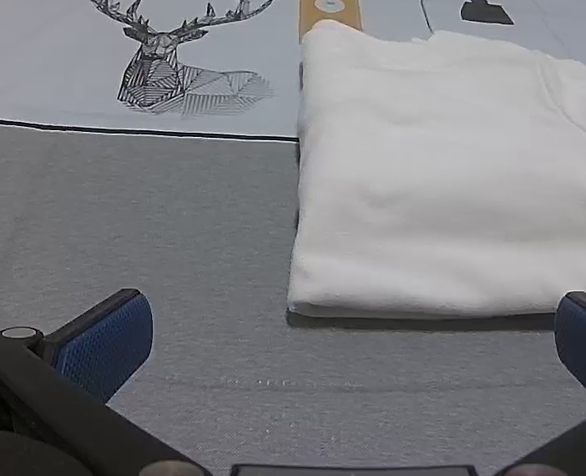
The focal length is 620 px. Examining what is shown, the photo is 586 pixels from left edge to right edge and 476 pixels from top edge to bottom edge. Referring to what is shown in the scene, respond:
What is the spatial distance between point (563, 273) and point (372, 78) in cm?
19.5

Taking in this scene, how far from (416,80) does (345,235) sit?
153 millimetres

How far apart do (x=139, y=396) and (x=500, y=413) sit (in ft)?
0.610

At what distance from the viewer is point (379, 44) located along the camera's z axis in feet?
1.601

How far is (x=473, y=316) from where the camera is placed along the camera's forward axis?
0.338m

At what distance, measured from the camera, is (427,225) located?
1.150 feet

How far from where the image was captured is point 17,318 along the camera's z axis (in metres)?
0.335

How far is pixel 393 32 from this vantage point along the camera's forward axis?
0.558m

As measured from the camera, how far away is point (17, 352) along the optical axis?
0.300ft

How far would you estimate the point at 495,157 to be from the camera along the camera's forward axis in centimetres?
37.1

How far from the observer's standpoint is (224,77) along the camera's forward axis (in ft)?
1.637

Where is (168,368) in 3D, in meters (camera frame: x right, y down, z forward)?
(-0.066, 0.070, 0.321)

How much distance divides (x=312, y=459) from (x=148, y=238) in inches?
6.74

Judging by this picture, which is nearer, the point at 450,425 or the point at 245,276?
the point at 450,425

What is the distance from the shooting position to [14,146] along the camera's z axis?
430 mm

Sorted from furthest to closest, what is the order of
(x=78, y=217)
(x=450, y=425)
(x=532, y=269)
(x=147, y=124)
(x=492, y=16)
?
(x=492, y=16), (x=147, y=124), (x=78, y=217), (x=532, y=269), (x=450, y=425)

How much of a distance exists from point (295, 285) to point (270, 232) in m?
0.060

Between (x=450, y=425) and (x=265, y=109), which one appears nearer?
(x=450, y=425)

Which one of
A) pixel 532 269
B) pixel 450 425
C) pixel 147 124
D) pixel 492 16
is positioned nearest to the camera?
pixel 450 425

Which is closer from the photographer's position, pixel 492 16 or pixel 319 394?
pixel 319 394

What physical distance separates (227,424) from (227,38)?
362 mm

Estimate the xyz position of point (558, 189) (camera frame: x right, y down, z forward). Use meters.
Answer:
(0.160, -0.027, 0.353)

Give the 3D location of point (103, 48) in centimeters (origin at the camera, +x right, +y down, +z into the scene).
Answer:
(-17.3, -16.5, 52.1)
